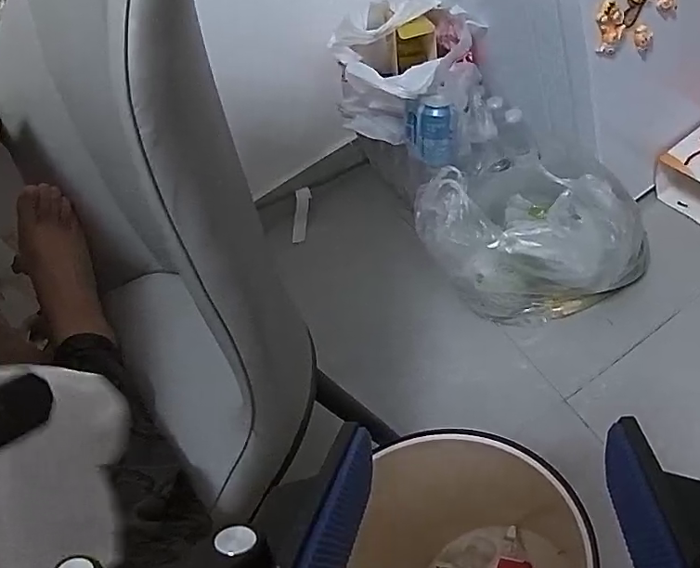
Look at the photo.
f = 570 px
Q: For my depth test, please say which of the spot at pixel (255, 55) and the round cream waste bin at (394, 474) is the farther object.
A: The spot at pixel (255, 55).
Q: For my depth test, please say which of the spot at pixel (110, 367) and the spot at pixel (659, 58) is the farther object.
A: The spot at pixel (659, 58).
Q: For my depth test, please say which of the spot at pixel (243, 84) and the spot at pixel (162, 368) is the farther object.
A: The spot at pixel (243, 84).
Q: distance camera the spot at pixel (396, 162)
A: 113.3 cm.
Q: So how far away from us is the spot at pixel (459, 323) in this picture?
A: 100.8 cm.
